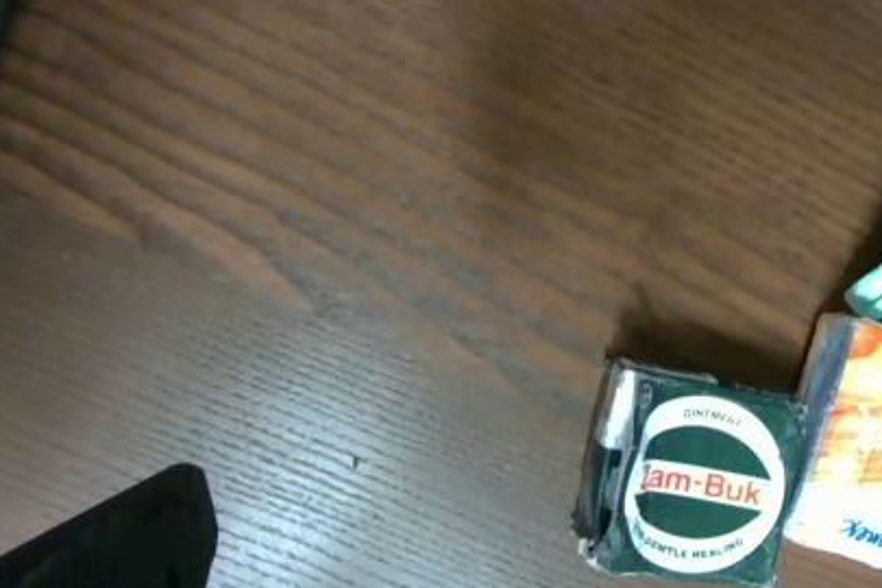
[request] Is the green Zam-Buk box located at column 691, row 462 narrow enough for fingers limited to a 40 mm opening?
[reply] No
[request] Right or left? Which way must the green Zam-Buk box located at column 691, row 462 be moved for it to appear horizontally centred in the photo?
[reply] left
